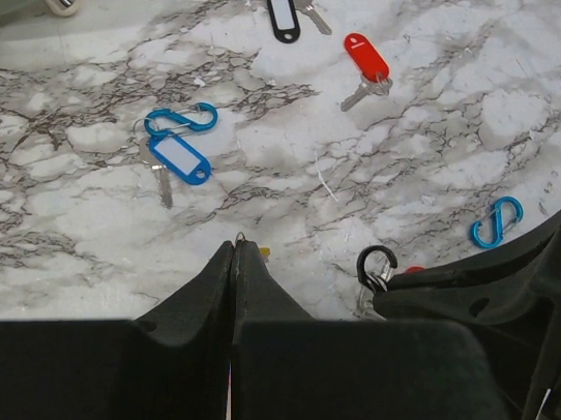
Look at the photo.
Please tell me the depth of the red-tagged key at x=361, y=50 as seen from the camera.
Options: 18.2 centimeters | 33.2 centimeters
33.2 centimeters
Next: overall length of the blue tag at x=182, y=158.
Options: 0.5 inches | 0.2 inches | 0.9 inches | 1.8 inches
1.8 inches
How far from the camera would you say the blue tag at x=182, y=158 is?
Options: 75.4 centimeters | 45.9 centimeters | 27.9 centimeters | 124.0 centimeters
27.9 centimeters
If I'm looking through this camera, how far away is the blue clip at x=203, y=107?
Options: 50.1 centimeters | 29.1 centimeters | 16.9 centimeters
29.1 centimeters
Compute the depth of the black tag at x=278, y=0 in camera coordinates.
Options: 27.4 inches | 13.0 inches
13.0 inches
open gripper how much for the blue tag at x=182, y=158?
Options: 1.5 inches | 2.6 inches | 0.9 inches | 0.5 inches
0.9 inches
